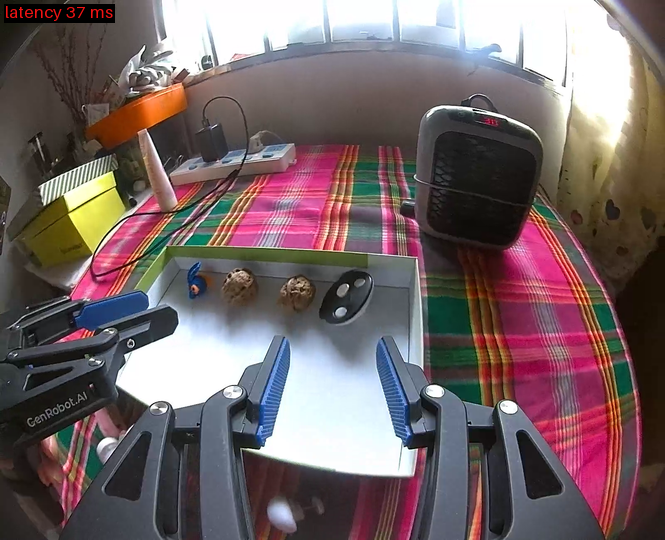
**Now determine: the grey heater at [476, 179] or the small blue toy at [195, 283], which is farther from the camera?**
The small blue toy.

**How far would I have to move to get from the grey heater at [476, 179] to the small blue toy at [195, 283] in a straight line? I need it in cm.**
26.1 centimetres.

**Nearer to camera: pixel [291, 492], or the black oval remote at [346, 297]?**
Pixel [291, 492].

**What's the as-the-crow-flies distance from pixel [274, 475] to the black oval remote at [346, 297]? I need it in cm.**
13.2 centimetres.

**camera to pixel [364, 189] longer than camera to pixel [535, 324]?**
Yes.

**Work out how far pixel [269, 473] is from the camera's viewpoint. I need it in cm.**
12.1 centimetres.

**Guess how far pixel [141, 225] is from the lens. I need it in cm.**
33.6 centimetres.

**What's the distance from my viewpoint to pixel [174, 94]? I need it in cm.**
39.0 centimetres.

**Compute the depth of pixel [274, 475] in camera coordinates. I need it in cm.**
12.0 centimetres.

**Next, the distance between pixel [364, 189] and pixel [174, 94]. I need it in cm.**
51.1 centimetres.

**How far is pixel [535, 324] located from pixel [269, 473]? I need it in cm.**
23.6 centimetres.

